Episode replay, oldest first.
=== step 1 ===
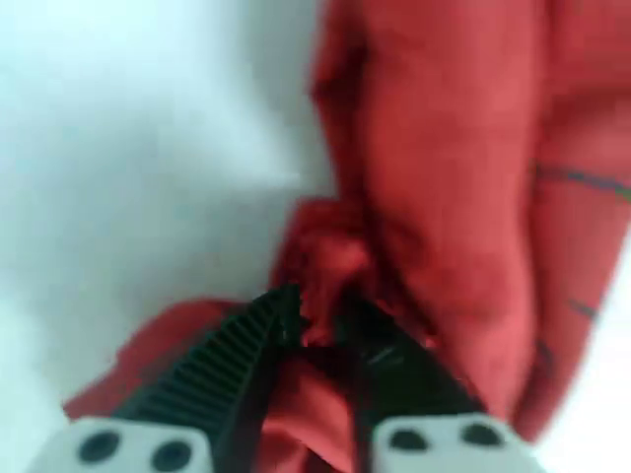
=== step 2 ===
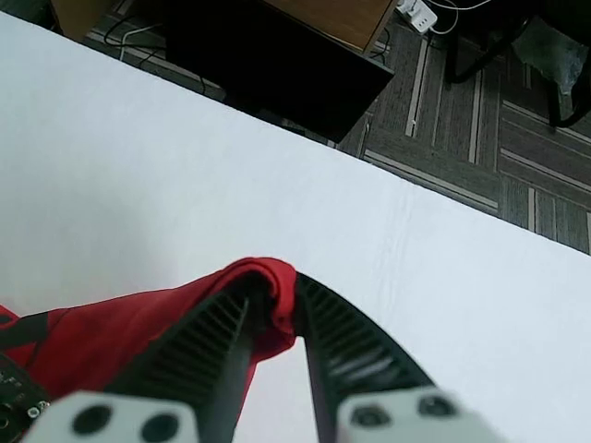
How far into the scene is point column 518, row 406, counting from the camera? About 31.0 cm
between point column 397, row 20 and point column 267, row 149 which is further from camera Point column 397, row 20
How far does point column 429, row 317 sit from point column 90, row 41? About 113.1 cm
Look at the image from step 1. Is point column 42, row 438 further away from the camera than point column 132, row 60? Yes
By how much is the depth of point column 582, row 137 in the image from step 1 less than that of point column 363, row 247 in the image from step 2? 20.8 cm
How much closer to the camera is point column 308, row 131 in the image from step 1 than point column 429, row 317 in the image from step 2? 20.0 cm
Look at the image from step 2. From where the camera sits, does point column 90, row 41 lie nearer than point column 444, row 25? Yes
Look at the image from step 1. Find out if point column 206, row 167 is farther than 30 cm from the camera No
